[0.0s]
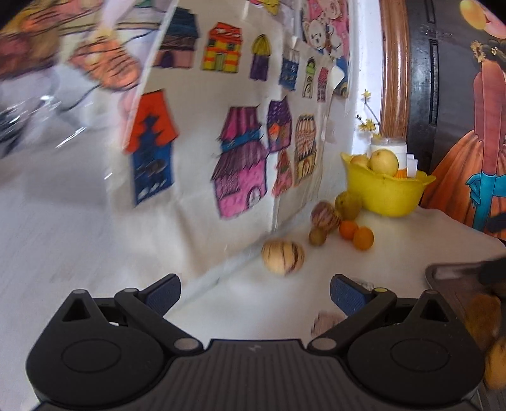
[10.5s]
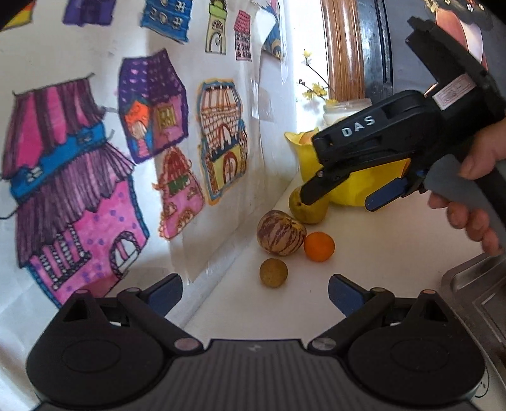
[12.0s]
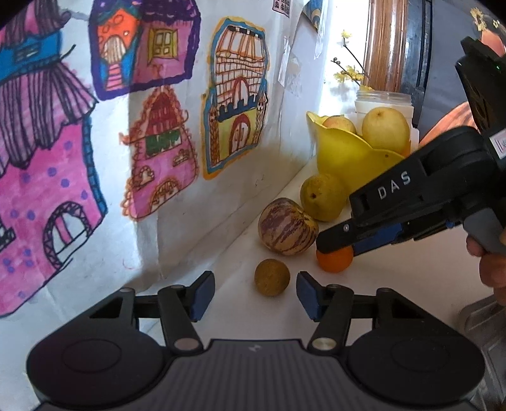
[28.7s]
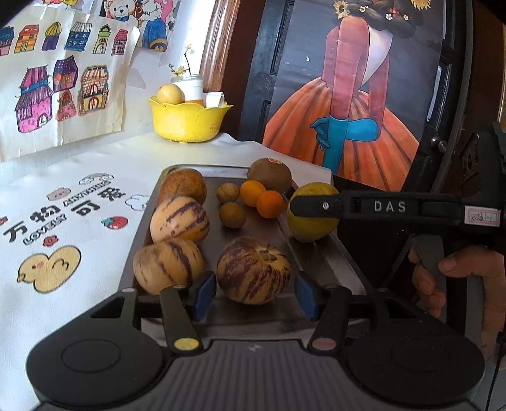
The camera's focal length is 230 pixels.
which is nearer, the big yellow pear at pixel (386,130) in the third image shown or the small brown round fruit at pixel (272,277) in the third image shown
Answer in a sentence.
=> Between the big yellow pear at pixel (386,130) in the third image shown and the small brown round fruit at pixel (272,277) in the third image shown, the one that comes first in depth is the small brown round fruit.
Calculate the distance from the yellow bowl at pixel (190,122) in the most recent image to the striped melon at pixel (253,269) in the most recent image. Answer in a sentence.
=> distance from the yellow bowl at pixel (190,122) in the most recent image to the striped melon at pixel (253,269) in the most recent image is roughly 17.1 in
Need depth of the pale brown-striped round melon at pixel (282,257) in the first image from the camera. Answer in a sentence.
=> The estimated depth of the pale brown-striped round melon at pixel (282,257) in the first image from the camera is 10.0 in.
